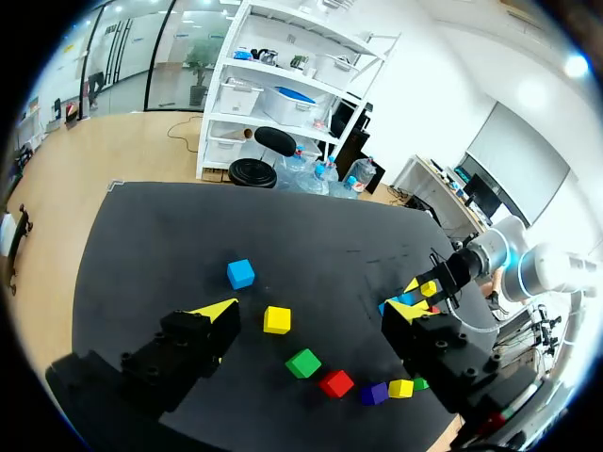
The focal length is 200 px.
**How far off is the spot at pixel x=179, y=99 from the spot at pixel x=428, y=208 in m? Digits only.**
4.32

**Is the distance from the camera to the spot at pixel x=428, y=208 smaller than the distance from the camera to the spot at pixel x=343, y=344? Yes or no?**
No.

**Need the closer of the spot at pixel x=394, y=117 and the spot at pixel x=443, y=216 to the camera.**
spot at pixel x=394, y=117

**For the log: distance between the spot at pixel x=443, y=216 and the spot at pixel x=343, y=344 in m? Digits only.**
3.43

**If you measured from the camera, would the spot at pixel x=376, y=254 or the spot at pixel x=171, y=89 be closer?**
spot at pixel x=376, y=254

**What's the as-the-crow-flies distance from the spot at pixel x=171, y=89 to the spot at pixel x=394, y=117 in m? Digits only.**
3.34

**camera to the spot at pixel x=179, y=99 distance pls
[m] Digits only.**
2.11

